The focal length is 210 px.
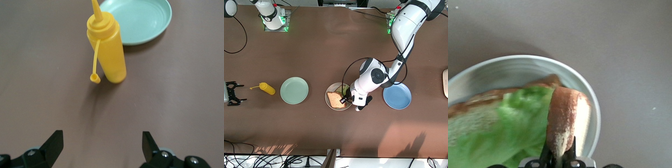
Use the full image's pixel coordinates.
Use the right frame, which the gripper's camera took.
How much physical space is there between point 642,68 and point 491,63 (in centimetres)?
20.7

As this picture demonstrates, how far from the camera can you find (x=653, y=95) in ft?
1.082

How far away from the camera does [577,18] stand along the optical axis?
0.810 feet

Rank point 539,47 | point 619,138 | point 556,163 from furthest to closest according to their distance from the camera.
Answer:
point 619,138 → point 539,47 → point 556,163

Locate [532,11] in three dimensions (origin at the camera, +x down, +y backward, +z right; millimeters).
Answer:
(-79, -229, -30)

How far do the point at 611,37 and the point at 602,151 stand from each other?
178 mm

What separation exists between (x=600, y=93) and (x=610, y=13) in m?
0.108

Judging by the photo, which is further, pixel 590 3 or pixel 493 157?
pixel 590 3

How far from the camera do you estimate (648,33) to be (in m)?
0.286

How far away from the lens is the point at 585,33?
0.257 metres

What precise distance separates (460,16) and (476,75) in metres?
0.061

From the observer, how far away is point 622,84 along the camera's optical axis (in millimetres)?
302

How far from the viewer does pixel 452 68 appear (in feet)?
0.738

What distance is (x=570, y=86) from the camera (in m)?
0.263

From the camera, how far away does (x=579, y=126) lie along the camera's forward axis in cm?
17.6

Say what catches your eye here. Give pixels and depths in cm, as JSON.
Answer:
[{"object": "ruffled lettuce leaf", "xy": [500, 139], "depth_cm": 20.4}]

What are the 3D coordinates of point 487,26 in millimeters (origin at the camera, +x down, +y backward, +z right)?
(-60, -220, -74)

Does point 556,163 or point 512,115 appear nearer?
point 556,163
